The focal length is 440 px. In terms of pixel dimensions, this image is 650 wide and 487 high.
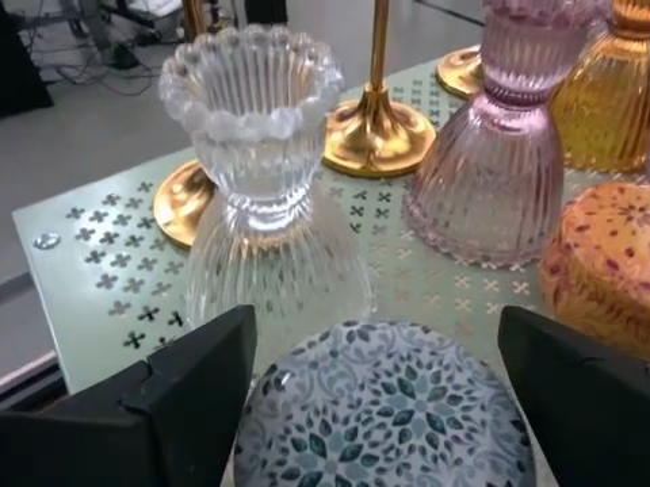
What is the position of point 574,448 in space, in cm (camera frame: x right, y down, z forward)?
(4.5, 3.7, 7.7)

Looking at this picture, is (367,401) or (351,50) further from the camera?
(351,50)

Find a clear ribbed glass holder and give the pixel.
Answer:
[257, 177]

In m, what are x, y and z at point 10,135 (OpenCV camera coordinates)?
(-1.515, -0.518, 2.145)

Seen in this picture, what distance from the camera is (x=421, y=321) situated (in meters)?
0.162

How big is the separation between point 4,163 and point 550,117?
2.401 metres

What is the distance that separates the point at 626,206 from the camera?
138 mm

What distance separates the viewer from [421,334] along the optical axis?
88 millimetres

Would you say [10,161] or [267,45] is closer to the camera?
[267,45]

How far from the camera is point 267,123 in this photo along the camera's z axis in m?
0.086

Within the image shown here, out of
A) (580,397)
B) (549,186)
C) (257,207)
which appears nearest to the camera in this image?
(580,397)

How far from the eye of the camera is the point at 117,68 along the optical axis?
2587 millimetres

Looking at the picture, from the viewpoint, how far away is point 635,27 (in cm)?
19.1

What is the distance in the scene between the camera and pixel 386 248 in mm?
187

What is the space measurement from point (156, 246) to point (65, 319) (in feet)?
0.150

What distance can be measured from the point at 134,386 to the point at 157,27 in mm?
3208

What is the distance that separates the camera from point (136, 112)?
2.264 metres

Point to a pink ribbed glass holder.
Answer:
(499, 150)

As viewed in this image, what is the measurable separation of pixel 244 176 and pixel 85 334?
107 mm
